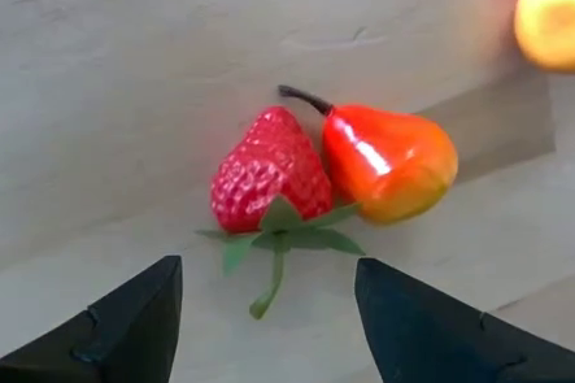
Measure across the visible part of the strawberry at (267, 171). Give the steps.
Physical size ≈ 2.8 cm
Edges: (210, 195), (315, 153)
Size in pixels = √((315 − 210)² + (195 − 153)²) = 113 px
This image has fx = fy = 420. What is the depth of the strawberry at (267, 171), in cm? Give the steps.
Depth = focal length × physical size / size in pixels = 420 × 2.8 / 113 = 10.4 cm
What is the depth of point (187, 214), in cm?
12.4
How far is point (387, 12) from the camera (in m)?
0.116
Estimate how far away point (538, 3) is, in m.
0.107
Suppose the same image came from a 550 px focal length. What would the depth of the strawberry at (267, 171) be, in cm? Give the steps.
Depth = focal length × physical size / size in pixels = 550 × 2.8 / 113 = 13.6 cm
